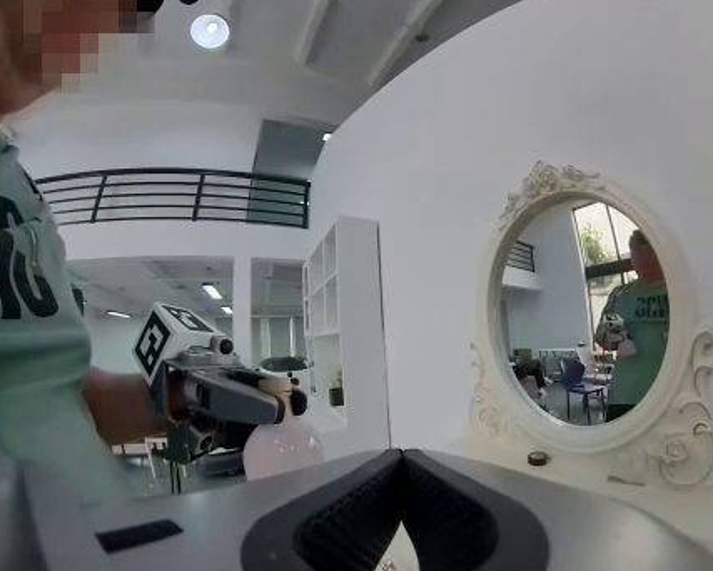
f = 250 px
Input: Compare the depth of the surface at (261, 227) and the surface at (191, 441); which is closer to the camera?
Output: Should be the surface at (191, 441).
Input: Which is nearer to us in this shot, the surface at (207, 358) or the surface at (232, 256)?
Output: Looks like the surface at (207, 358).
Input: From the camera, how far is the surface at (595, 481)?
Output: It's 0.29 m away.
